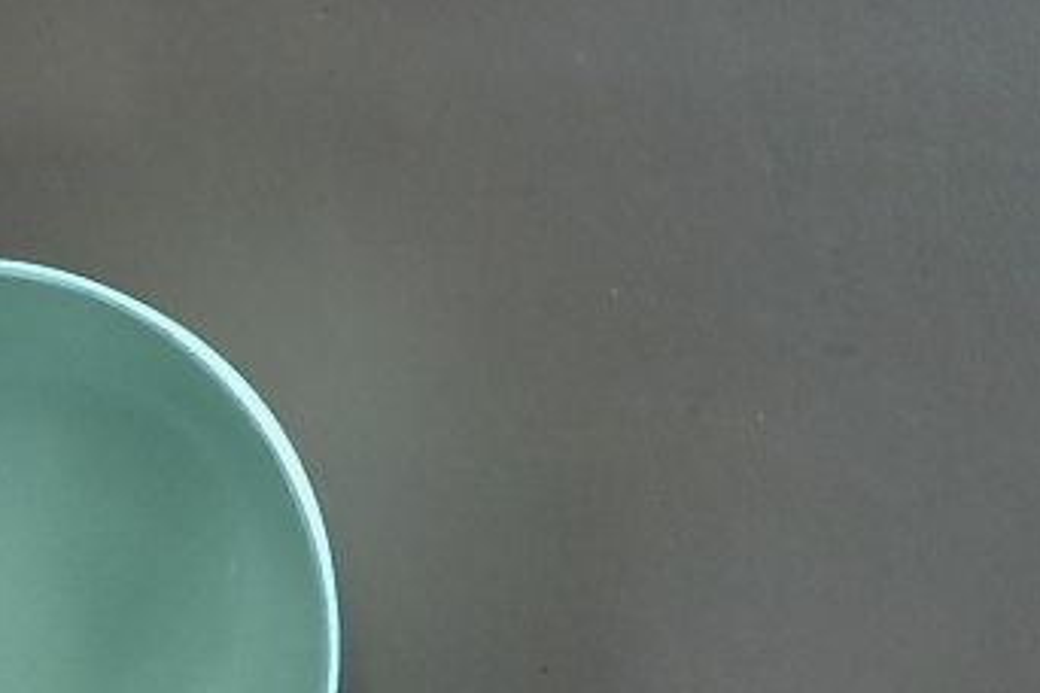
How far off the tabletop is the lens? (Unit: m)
The camera is at 0.302 m.
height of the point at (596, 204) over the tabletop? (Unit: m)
Its height is 0.000 m.
